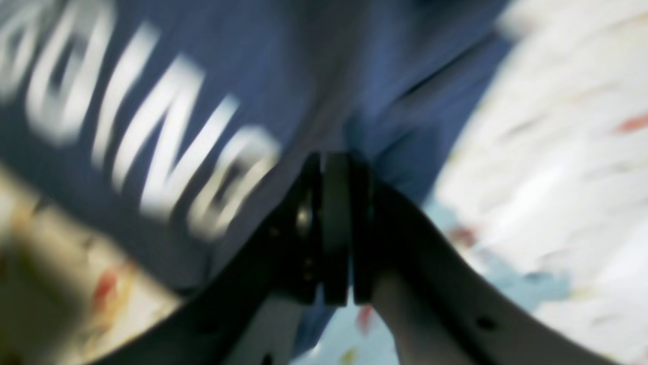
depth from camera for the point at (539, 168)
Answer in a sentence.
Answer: The point at (539, 168) sits 18.2 cm from the camera.
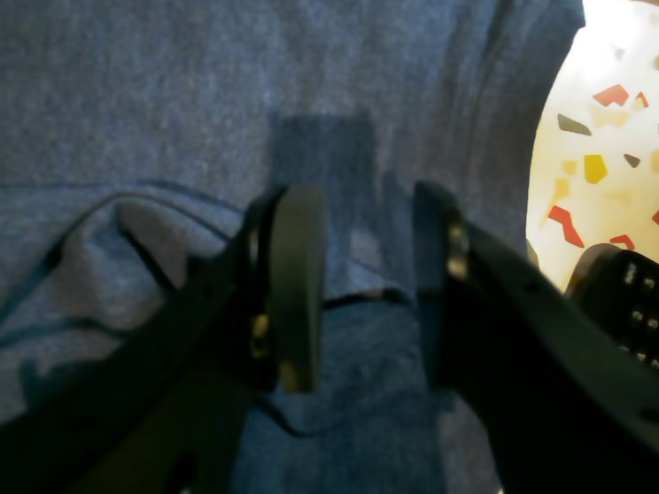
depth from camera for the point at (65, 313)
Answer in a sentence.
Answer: The point at (65, 313) sits 15.4 cm from the camera.
